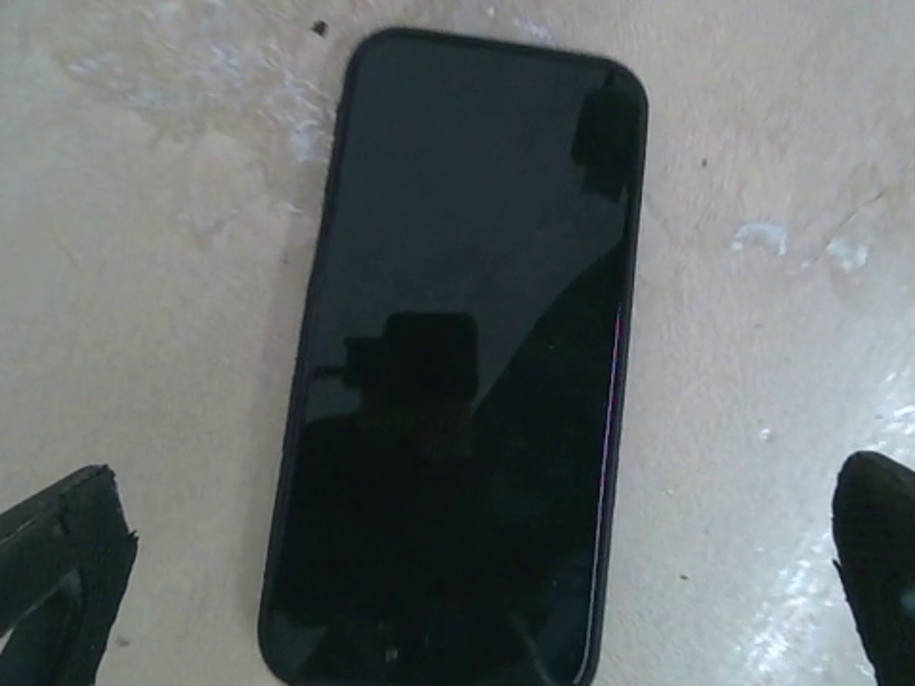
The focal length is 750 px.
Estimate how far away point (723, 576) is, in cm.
17.4
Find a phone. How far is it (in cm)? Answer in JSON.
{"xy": [465, 358], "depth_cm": 17.3}
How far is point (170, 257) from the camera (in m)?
0.178
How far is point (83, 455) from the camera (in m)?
0.170
